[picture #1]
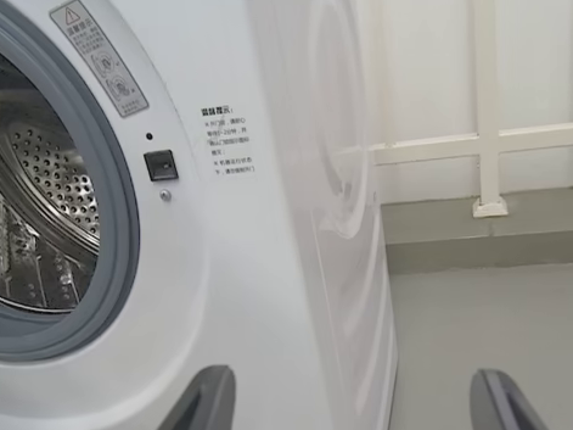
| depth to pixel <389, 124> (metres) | 1.203 |
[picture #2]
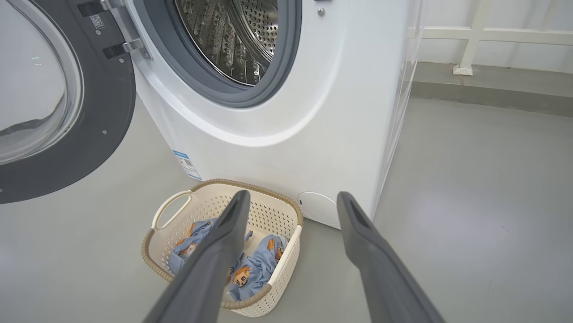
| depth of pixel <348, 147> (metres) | 0.333 |
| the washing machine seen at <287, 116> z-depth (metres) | 0.376 |
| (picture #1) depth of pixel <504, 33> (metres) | 1.098 |
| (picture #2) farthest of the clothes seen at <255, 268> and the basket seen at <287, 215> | basket |
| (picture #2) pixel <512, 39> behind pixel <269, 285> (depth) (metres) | 0.398 |
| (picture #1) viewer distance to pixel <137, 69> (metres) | 0.421 |
